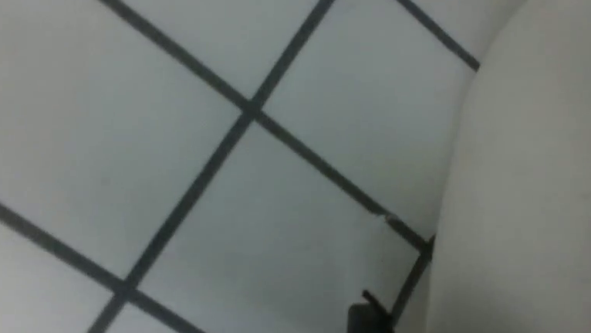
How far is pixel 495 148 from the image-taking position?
0.14 metres

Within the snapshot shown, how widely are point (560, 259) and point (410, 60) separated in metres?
0.06

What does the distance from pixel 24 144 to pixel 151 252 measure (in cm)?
3.1

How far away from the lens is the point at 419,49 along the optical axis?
16.6cm

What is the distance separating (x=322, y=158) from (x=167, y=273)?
0.04 m

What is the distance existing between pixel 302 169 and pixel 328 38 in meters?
0.03

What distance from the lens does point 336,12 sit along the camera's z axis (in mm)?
159

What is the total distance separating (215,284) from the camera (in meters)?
0.14

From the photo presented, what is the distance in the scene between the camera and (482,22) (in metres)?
0.17

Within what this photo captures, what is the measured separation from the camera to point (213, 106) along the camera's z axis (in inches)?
5.74

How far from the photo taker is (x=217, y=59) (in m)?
0.15

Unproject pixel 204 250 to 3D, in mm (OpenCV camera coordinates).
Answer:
(-19, 17, 143)

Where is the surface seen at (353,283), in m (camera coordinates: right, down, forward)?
(0.013, 0.026, 0.155)

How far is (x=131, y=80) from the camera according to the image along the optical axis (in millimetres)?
140

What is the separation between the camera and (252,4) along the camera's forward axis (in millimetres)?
151

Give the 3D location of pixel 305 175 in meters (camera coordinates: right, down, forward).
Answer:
(0.002, 0.002, 0.153)

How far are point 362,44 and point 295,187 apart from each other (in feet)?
0.12

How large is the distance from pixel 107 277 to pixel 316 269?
0.145ft
